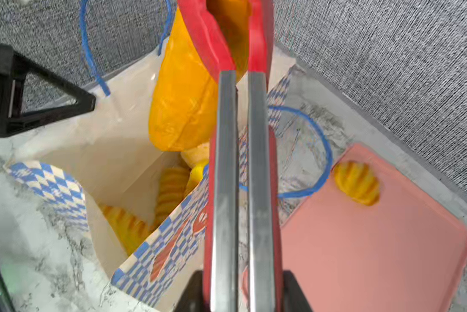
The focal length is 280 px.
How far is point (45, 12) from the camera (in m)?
0.547
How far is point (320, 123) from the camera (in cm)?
64.8
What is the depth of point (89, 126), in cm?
29.3
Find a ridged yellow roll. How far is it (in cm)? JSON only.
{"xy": [353, 174], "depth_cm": 53.3}
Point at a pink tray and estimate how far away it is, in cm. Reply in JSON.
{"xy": [375, 263], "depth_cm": 49.1}
